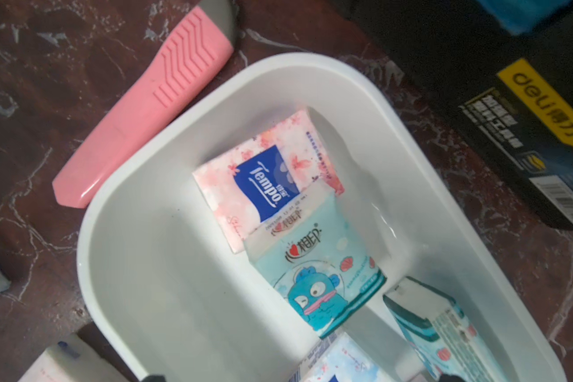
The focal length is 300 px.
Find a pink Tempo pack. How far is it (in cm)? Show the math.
Pixel: (250, 182)
Edge pixels: (213, 212), (326, 149)
Apparent size = √((326 − 213)² + (212 − 149)²) = 129 px
True size ≈ 7.2 cm
Depth = focal length × true size ÷ apparent size = 300 × 7.2 ÷ 129 = 16.7 cm
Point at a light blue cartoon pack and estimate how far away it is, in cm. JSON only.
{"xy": [306, 250], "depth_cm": 15.3}
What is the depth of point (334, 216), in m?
0.150
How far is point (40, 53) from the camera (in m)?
0.190
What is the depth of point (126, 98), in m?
0.184
